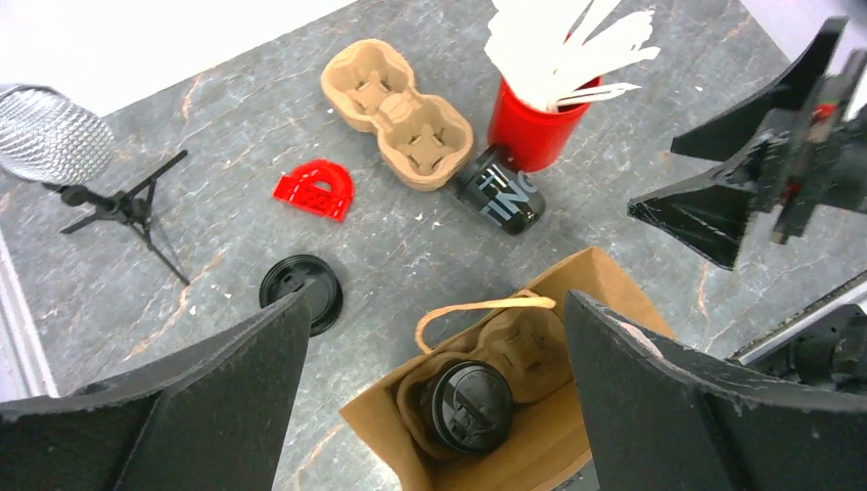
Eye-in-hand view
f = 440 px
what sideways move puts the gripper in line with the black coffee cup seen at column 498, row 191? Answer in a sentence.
It's 73 mm to the right.
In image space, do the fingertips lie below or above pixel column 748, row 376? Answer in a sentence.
The fingertips appear above pixel column 748, row 376 in the picture.
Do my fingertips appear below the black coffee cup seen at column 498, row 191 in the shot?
Yes.
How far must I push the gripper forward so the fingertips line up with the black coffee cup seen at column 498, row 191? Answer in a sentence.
It's 303 mm.
